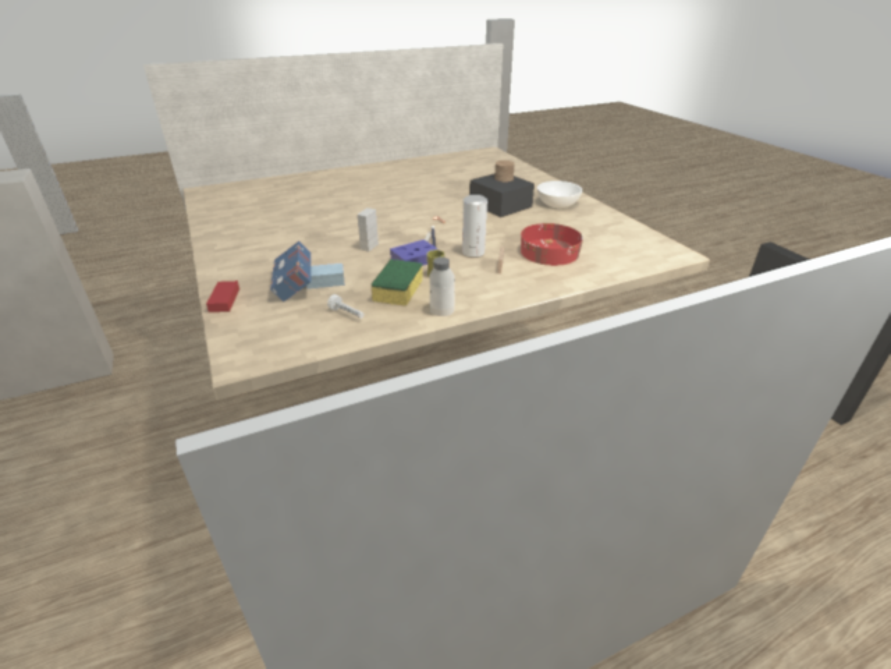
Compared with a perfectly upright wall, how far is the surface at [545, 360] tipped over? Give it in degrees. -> 0°.
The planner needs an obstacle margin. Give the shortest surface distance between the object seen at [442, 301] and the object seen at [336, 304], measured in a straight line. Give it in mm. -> 129 millimeters.
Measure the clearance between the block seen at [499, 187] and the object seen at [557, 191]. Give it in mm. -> 16 millimeters.
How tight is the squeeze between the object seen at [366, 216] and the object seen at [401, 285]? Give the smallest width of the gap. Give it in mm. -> 133 millimeters.
